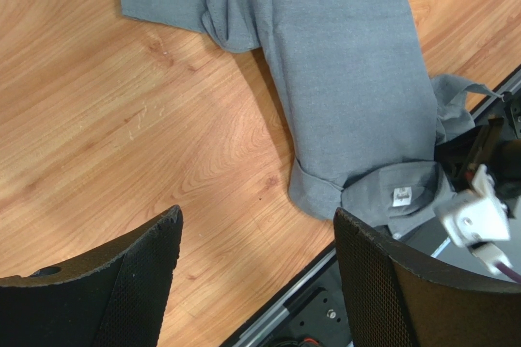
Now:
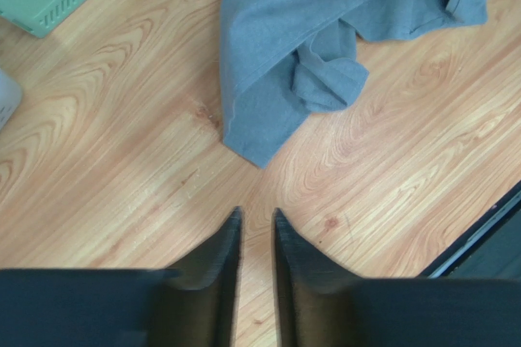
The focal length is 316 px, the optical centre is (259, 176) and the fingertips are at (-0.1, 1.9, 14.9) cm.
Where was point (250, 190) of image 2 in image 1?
[198, 139]
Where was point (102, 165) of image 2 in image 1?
[25, 84]
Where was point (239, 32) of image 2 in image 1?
out of view
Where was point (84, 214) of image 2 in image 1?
out of view
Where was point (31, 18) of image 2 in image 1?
out of view
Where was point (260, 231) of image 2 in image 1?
[204, 183]
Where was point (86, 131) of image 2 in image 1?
[4, 37]
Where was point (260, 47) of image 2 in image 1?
out of view
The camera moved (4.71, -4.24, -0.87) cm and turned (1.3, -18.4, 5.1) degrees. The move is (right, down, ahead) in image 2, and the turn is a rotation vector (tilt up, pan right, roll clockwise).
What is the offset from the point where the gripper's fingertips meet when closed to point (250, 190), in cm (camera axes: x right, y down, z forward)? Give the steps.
Match in image 1: (198, 139)
Lens distortion: small
Corrected for the turn = (198, 139) rotated by (-1.3, 18.4, -5.1) degrees = (298, 148)
Disparity in x = 298 - 250 = 48 px
Pixels from centre = 298 - 259 = 39 px
Depth = (focal length · move right - pixels from centre · move ahead) / disparity = (316 · 4.71 - 39 · (-0.87)) / 48 = (1488.36 - (-33.93)) / 48 = 1522.29 / 48 = 31.7 cm
Right of the camera = (x - centre x) · depth / focal length = (250 - 259) · 31.7 / 316 = -0.9 cm
Down from the camera = (y - centre y) · depth / focal length = (190 - 176) · 31.7 / 316 = 1.4 cm
Offset = (right, down, depth) - fingertips = (-0.9, 1.4, 31.7) - (-0.1, 1.9, 14.9) = (-0.8, -0.5, 16.8) cm
Would closing now pinch that exact spot? no
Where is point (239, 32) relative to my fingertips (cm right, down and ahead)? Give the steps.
Match in image 1: out of view, so can't triangulate
Depth ≈ 29.4 cm
Right of the camera = (x - centre x) · depth / focal length = (239 - 259) · 29.4 / 316 = -1.9 cm
Down from the camera = (y - centre y) · depth / focal length = (32 - 176) · 29.4 / 316 = -13.4 cm
Offset = (right, down, depth) - fingertips = (-1.9, -13.4, 29.4) - (-0.1, 1.9, 14.9) = (-1.8, -15.3, 14.5) cm
Would closing now pinch that exact spot? no
